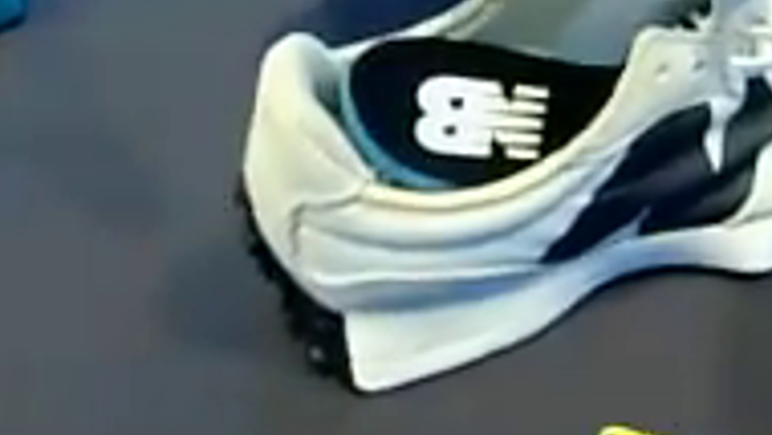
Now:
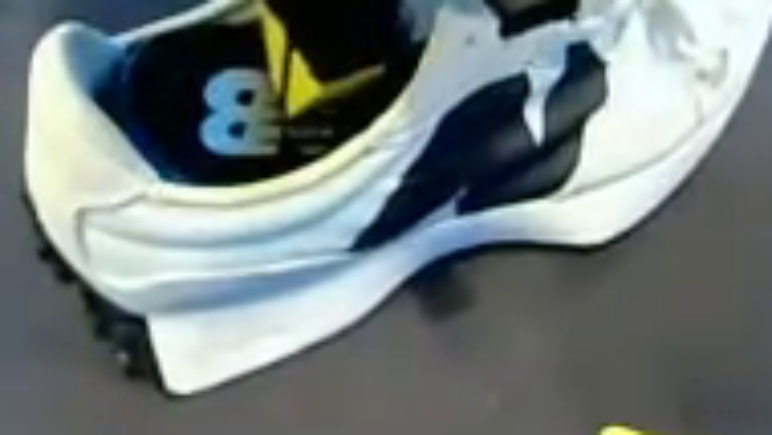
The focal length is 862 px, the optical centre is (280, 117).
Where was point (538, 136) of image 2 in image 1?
[716, 163]
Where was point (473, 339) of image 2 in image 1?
[644, 357]
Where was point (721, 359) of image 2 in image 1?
out of view
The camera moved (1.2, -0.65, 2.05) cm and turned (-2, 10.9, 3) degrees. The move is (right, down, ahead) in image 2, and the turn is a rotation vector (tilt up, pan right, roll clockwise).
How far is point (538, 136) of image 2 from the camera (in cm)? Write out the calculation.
In image 1: (716, 163)
Lens distortion: too large to triangulate
Depth: about 25.2 cm
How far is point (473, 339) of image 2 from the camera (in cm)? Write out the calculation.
In image 1: (644, 357)
Lens distortion: too large to triangulate
Depth: about 27.6 cm
